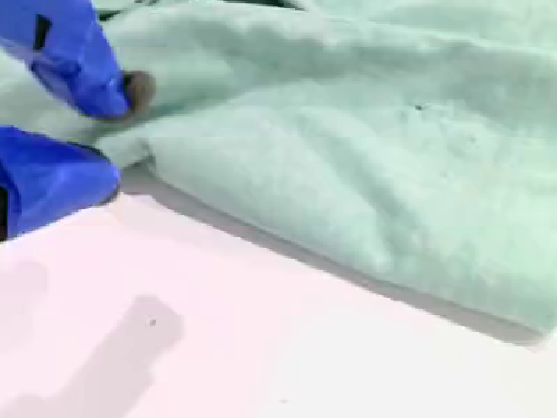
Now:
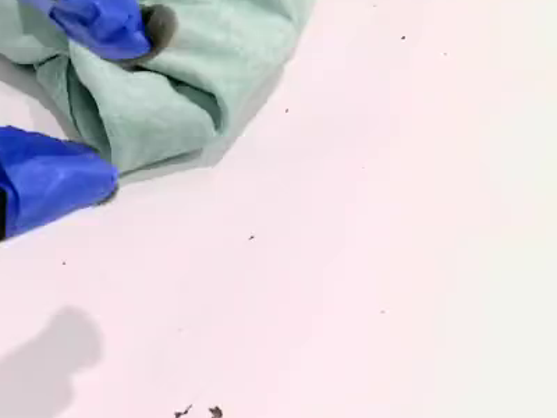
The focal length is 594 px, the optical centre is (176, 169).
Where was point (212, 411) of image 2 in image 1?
out of view
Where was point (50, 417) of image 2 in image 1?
out of view
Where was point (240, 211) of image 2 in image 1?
[170, 298]
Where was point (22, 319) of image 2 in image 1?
out of view
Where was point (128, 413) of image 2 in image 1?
out of view
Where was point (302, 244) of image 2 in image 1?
[230, 331]
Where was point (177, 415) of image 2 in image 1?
out of view
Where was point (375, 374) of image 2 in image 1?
out of view
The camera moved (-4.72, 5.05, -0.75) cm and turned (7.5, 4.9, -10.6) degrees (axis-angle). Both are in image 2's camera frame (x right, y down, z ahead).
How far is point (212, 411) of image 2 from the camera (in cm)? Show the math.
Same point in image 1: out of view, so can't triangulate
Depth: about 13.3 cm
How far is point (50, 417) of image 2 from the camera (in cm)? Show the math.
Same point in image 1: out of view, so can't triangulate
Depth: about 13.1 cm
